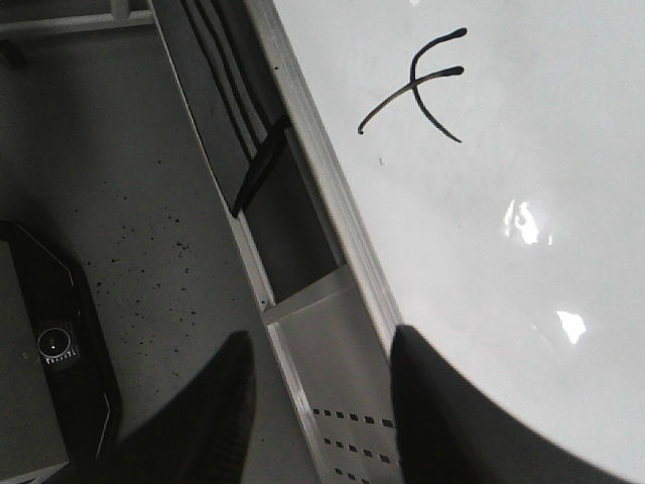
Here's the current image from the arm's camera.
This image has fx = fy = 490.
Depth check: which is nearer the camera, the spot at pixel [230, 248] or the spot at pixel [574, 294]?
In this photo, of the spot at pixel [230, 248] and the spot at pixel [574, 294], the one closer to the camera is the spot at pixel [574, 294].

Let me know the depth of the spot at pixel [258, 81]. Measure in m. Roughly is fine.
The distance from the camera to the spot at pixel [258, 81] is 0.47 metres.

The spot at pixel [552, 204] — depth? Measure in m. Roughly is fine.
Along the camera's viewing axis, the spot at pixel [552, 204] is 0.26 metres out.

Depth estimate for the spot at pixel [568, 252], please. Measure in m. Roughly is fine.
The range from the camera to the spot at pixel [568, 252] is 0.26 metres.

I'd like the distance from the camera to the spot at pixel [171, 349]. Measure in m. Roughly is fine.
From where the picture was taken, the spot at pixel [171, 349] is about 1.03 metres away.

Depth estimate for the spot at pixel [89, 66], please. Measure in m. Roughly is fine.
The camera sees the spot at pixel [89, 66] at a depth of 1.13 metres.

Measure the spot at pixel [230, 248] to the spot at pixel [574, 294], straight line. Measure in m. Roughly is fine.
The direct distance between the spot at pixel [230, 248] and the spot at pixel [574, 294] works out to 0.94 metres.

